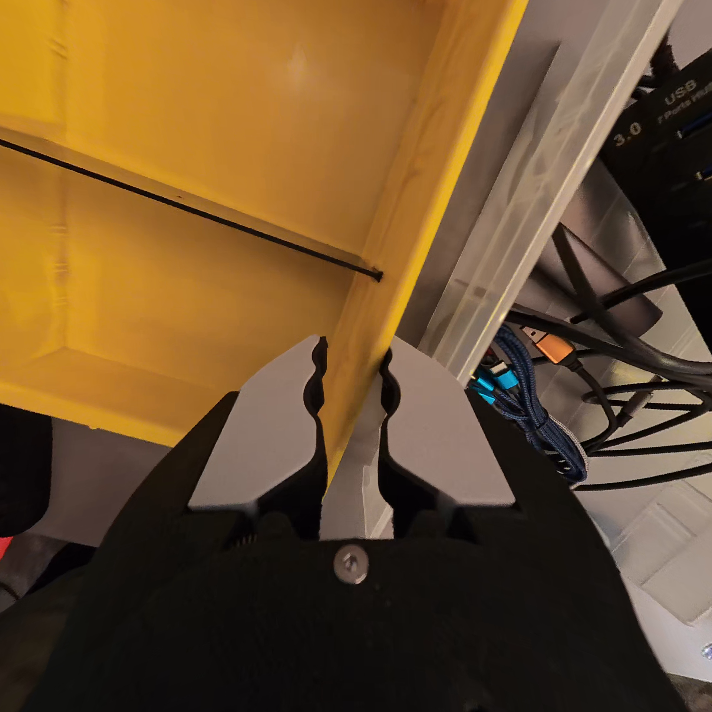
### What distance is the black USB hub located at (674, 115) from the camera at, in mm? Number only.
140

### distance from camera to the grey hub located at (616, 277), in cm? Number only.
19.0

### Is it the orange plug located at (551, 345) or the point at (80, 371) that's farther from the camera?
point at (80, 371)

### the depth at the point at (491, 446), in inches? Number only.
3.0

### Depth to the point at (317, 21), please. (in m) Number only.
0.156

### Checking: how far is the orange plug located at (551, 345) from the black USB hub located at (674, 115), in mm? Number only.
117

